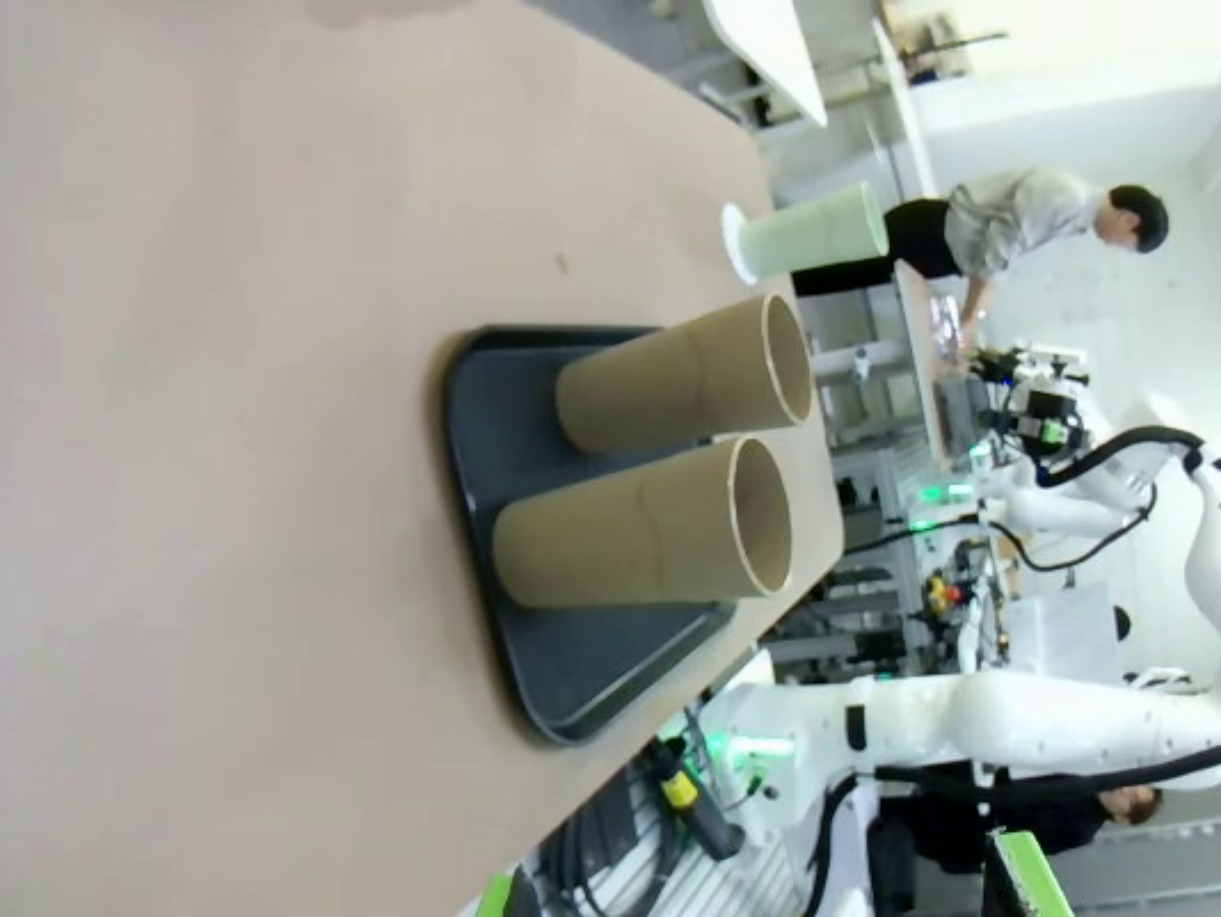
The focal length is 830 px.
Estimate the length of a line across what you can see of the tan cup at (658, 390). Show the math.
Actual size ≈ 16.9 cm
Opposite edges: (559, 415), (805, 354)
Apparent size = √((805 − 559)² + (415 − 354)²) = 253 px
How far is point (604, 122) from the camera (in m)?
0.659
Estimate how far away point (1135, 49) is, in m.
3.091
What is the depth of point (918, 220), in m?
2.447
